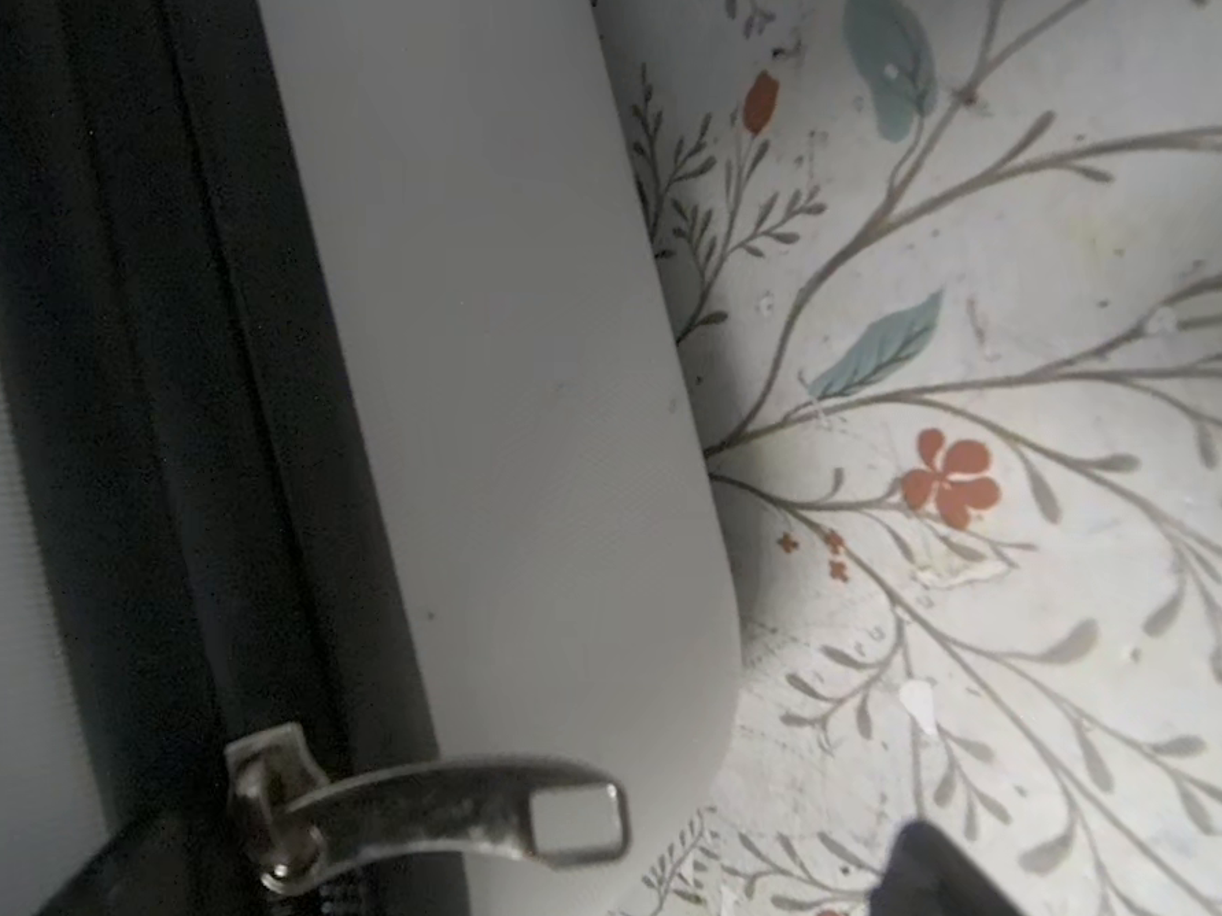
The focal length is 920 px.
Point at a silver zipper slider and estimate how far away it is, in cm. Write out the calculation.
Position in the image: (545, 811)
Endpoints: (234, 814), (612, 777)
Size in pixels = sqrt((612 - 234)^2 + (814 - 777)^2) = 380 px
Actual size: about 3.9 cm
Depth = focal length * actual size / size in pixels = 920 * 3.9 / 380 = 9.4 cm
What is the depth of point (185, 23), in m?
0.099
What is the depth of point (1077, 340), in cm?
13.4
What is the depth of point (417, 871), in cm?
10.3
